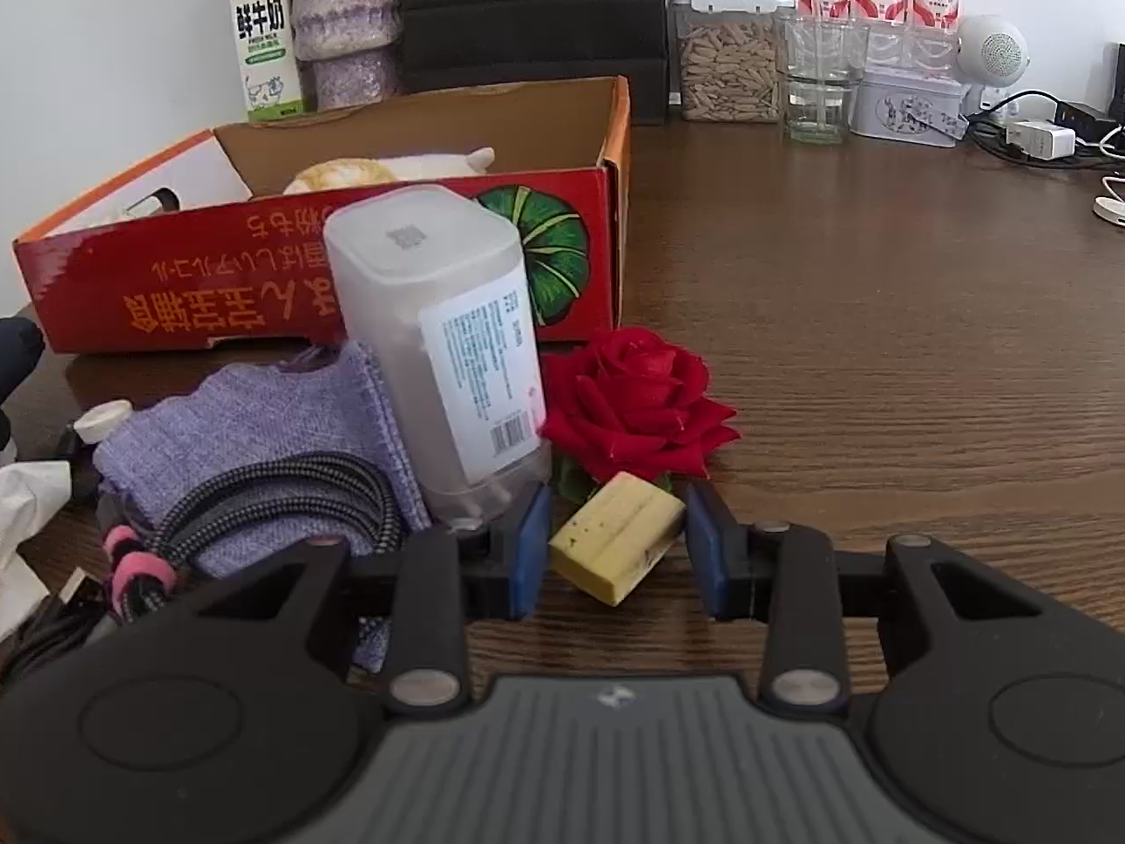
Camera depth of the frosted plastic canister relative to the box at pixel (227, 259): closer.
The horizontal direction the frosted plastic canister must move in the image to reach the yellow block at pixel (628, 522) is right.
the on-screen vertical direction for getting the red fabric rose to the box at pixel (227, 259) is up
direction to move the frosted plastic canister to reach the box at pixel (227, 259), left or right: left
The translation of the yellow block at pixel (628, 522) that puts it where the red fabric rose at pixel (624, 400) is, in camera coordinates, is 1 mm to the left, 25 mm up and 40 mm forward.
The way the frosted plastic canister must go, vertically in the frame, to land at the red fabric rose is down.
